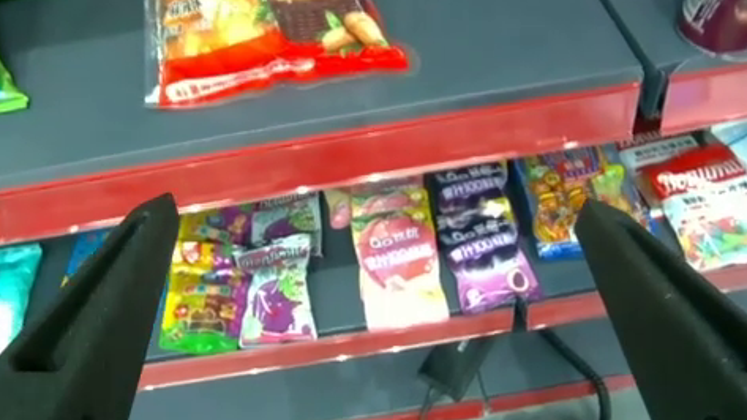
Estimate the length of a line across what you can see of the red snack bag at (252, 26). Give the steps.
Physical span ≈ 15.8 cm
Opposite edges: (152, 26), (379, 26)
Apparent span = 379 - 152 = 227 px
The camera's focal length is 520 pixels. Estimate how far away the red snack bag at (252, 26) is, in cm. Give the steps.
Distance from the camera = focal length × physical span / apparent span = 520 × 15.8 / 227 = 36.2 cm
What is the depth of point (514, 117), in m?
0.35
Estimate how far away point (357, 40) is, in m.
0.35
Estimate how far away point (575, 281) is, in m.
0.71
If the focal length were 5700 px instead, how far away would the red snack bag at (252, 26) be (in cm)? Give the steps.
Distance from the camera = focal length × physical span / apparent span = 5700 × 15.8 / 227 = 396.7 cm
